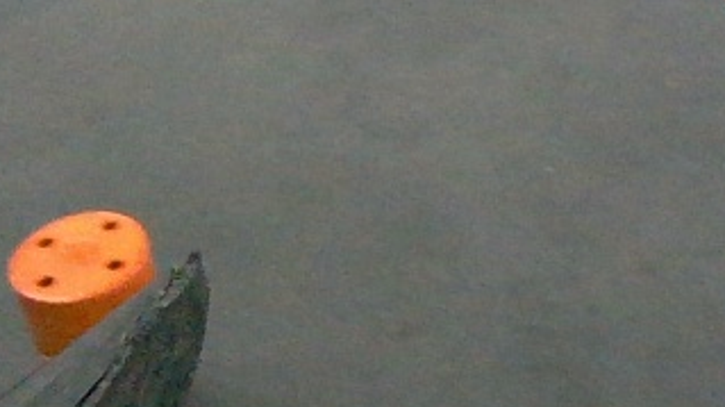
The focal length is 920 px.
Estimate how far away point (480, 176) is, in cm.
49.9
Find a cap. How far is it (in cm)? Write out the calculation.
Pixel: (85, 278)
Edges: (24, 309), (140, 221)
Apparent size = sqrt((140 - 24)**2 + (309 - 221)**2) = 146 px
Actual size ~ 4.8 cm
Distance from the camera = focal length * actual size / apparent size = 920 * 4.8 / 146 = 30.2 cm
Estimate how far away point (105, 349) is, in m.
0.08
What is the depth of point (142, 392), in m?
0.09
